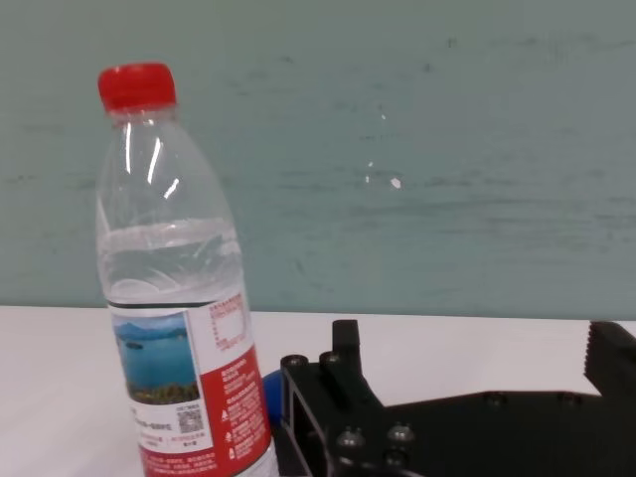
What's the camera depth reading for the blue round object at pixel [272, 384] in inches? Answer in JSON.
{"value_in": 14.5}

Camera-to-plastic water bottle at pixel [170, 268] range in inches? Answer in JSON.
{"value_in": 10.1}

